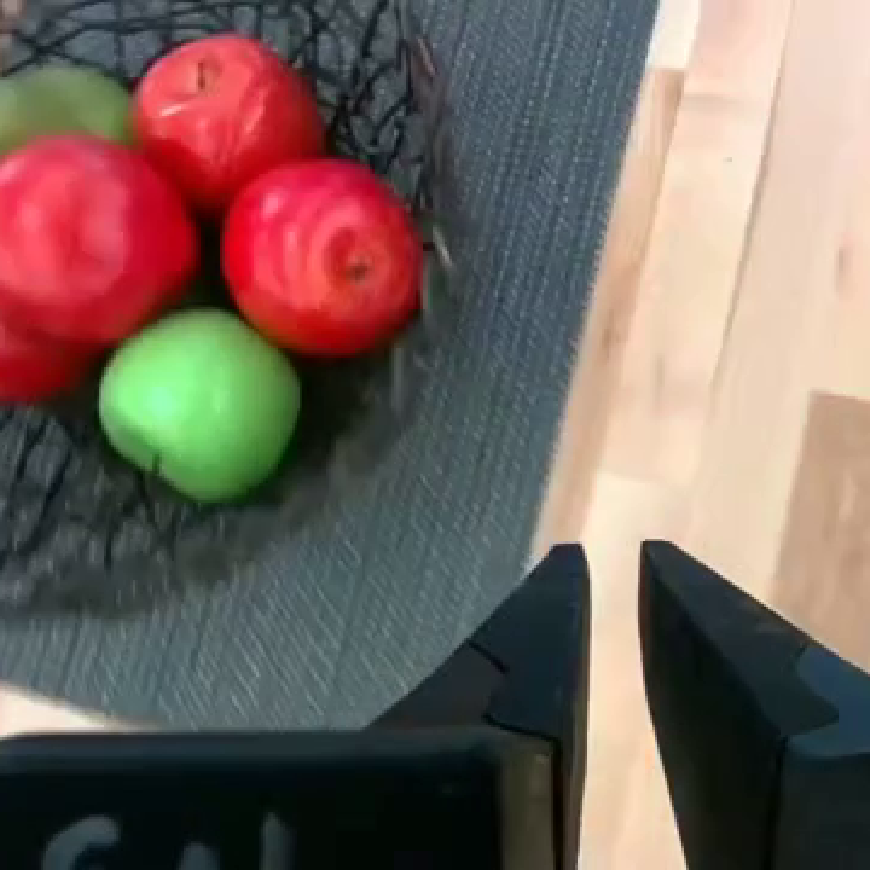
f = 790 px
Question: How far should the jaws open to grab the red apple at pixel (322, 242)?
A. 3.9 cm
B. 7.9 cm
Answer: B. 7.9 cm

